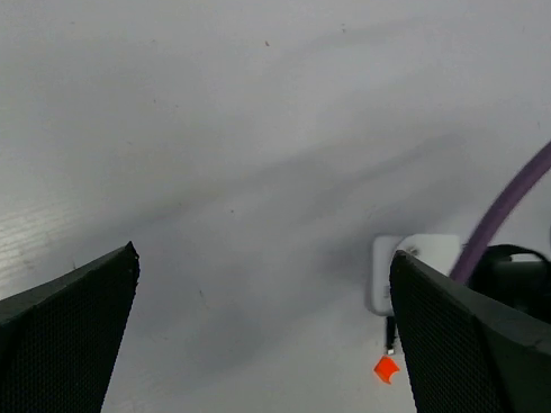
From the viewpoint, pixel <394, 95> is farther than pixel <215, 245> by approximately 0.088 m.
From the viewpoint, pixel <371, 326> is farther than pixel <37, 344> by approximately 0.289 m.
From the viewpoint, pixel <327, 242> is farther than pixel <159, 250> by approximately 0.060 m.
